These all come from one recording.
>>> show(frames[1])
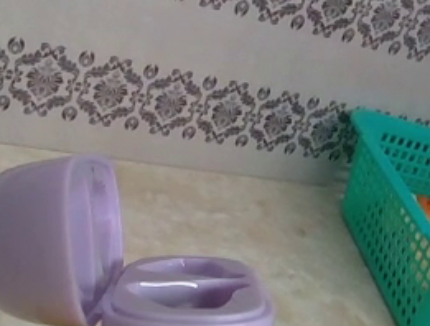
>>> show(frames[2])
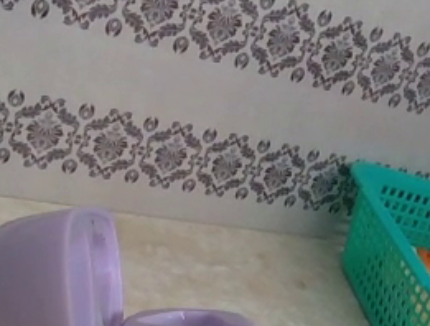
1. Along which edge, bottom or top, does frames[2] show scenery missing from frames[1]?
top
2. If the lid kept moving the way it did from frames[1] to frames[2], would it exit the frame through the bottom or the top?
the bottom
